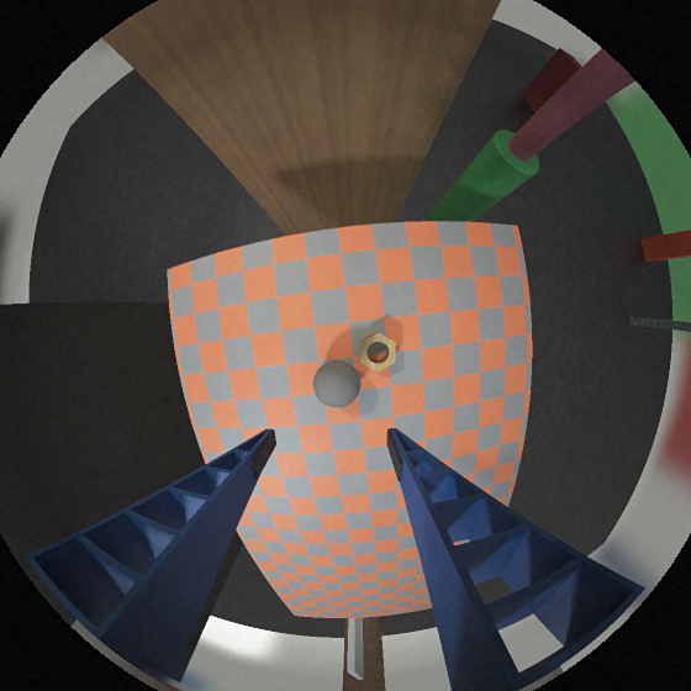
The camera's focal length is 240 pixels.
Input: need distance the spot at (326, 541) to the ball at (337, 384)
[inches] Answer in a sentence.
Output: The actual distance between the spot at (326, 541) and the ball at (337, 384) is close to 12.4 inches.
Input: how far away is the spot at (563, 328) from the camera in this shot
[inches] Answer in a sentence.
Output: The spot at (563, 328) appears at a camera distance of 45.6 inches.
Input: How much greater is the camera distance to the spot at (285, 260) than to the ball at (337, 384) (inches)? Answer in a sentence.
Output: Behind the ball at (337, 384), at a greater camera distance, sits the spot at (285, 260), by 1.4 inches.
Input: camera distance: the spot at (326, 541) less than the spot at (539, 384)?
Output: Yes.
Input: The nut at (383, 363) — depth (inches)? Answer in a sentence.
Output: The depth of the nut at (383, 363) is 10.5 inches.
Input: distance camera the spot at (302, 372)
[inches] Answer in a sentence.
Output: The z-distance from the camera to the spot at (302, 372) is 11.5 inches.
